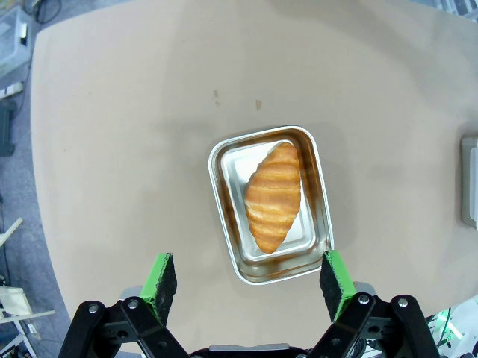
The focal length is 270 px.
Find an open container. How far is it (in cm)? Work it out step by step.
Pixel: (308, 257)
Endpoints: (256, 132), (289, 278)
Apparent size = √((289 - 256)² + (278 - 132)²) = 150 px
Real size ≈ 20.4 cm
Distance = focal length × real size / apparent size = 270 × 20.4 / 150 = 36.7 cm
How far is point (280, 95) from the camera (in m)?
0.345
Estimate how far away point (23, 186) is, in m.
1.214
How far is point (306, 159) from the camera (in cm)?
34.1
